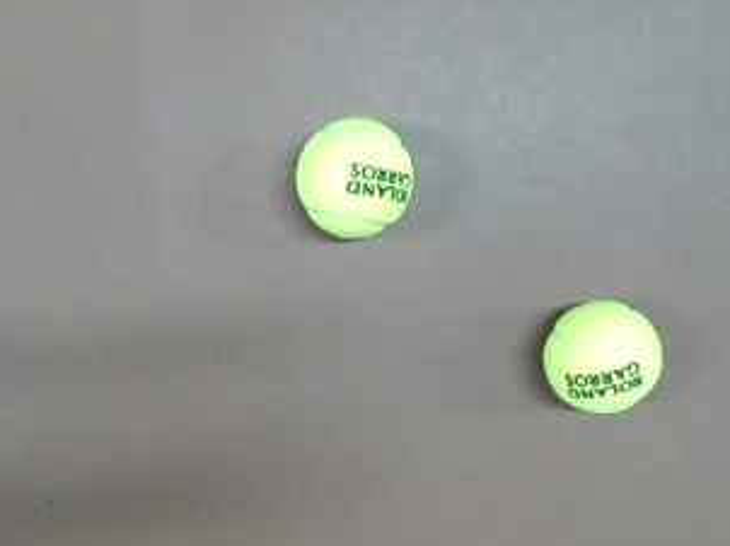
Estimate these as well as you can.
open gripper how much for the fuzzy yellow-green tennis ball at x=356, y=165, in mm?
I'd say 66mm.

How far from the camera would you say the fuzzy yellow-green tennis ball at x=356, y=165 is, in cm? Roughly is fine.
Looks like 51cm.

